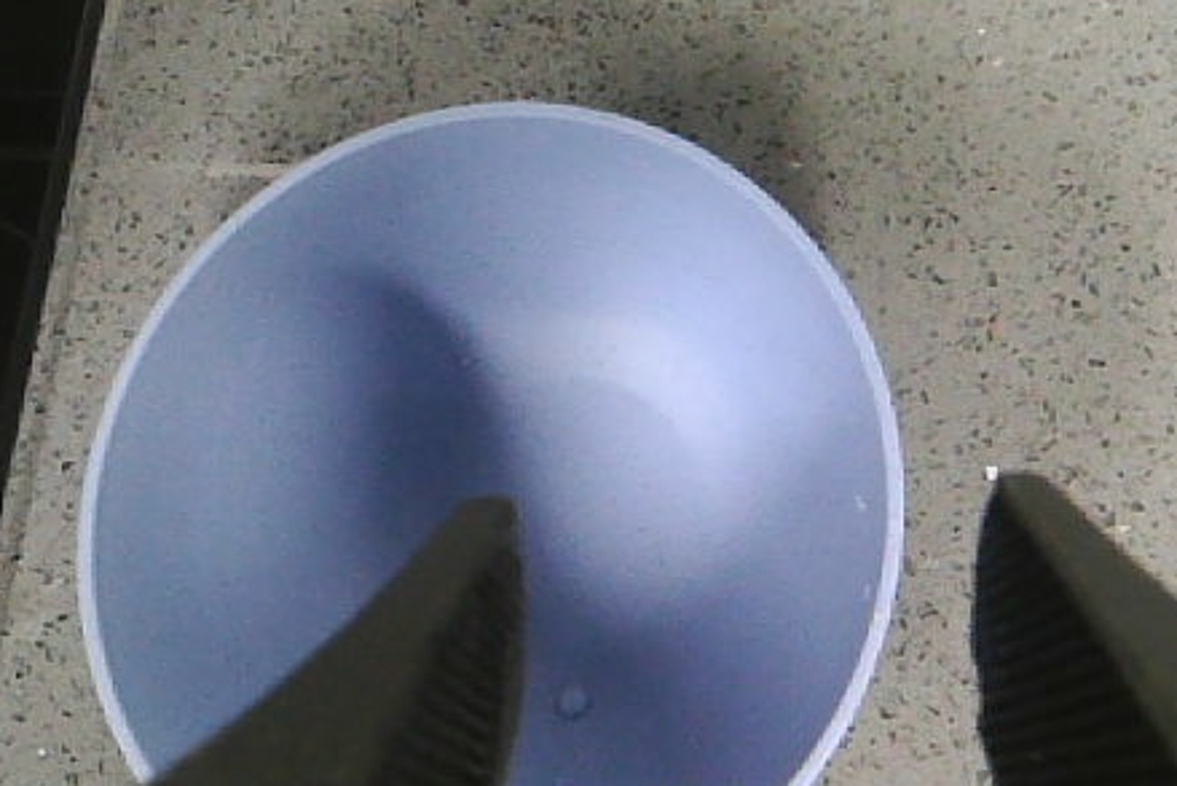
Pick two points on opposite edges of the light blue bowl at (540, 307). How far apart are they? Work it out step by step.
Actual span ≈ 14.5 cm
Edge pixels: (128, 361), (887, 618)
Span in pixels = √((887 - 128)² + (618 - 361)²) = 801 px
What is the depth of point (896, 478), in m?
0.227
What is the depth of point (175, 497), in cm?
25.8
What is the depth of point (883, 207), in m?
0.321
